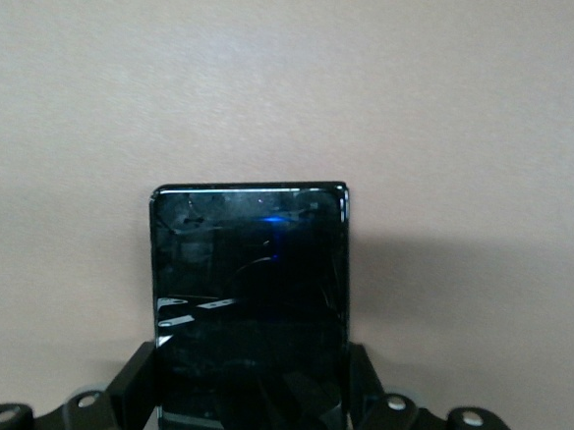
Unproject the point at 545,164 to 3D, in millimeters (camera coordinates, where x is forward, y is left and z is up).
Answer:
(143, -97, 19)

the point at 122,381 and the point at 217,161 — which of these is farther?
the point at 217,161

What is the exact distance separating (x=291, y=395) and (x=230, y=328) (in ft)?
0.103

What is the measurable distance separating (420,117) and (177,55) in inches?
3.68

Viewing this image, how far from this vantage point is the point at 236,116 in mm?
143

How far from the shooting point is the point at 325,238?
12.9 centimetres

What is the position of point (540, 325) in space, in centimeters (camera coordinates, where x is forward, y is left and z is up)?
(14.9, -9.9, -4.3)

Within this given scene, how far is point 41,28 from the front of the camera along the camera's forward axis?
141mm

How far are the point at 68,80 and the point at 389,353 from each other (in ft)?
0.536

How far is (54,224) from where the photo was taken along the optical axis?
0.483 ft

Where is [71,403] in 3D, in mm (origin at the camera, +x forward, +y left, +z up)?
(109, 64, -56)

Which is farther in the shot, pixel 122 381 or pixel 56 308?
pixel 56 308

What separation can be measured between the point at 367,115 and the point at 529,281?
9.0 centimetres

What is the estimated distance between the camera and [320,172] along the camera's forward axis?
0.474 feet

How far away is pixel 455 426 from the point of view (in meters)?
0.099

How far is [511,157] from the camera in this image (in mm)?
143

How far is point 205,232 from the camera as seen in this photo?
130 millimetres

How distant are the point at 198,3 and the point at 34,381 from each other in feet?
0.538

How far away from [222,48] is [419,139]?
81 mm

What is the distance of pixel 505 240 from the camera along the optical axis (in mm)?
146
